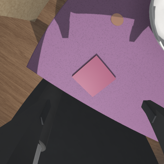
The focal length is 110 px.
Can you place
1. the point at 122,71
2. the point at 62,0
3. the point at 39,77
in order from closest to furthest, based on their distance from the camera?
1. the point at 122,71
2. the point at 62,0
3. the point at 39,77

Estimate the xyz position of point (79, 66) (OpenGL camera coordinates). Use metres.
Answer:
(-0.005, 0.026, -0.176)

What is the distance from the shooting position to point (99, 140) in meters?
0.557

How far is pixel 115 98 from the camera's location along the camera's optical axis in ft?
0.662

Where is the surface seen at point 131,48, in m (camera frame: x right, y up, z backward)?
(0.084, 0.056, -0.162)

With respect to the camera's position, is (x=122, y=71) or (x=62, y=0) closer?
(x=122, y=71)

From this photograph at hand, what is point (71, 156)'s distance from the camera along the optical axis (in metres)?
0.373

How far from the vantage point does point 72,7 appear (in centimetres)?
13.6

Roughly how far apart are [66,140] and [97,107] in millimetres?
321

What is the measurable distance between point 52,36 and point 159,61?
20.2 cm

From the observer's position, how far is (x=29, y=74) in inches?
36.35

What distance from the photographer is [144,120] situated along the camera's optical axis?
23.1 cm

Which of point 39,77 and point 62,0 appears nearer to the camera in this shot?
point 62,0

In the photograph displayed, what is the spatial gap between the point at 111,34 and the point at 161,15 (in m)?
0.107

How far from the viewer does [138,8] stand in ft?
0.434

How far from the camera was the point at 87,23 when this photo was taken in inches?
5.81

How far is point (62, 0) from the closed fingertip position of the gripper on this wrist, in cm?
88.5

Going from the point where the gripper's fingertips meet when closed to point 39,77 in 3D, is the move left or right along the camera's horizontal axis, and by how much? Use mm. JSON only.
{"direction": "left", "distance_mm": 406}

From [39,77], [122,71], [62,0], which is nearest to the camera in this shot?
[122,71]

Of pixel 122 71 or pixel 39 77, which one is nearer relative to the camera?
pixel 122 71

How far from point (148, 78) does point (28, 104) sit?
0.485 meters

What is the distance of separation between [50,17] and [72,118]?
2.483ft

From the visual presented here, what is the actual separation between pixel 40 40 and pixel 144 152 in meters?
1.079

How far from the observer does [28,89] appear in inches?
38.76

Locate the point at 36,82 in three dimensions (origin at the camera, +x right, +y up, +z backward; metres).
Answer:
(-0.432, -0.008, -0.956)

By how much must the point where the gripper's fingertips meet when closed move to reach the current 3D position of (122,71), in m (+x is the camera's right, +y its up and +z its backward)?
(0.056, 0.039, -0.082)
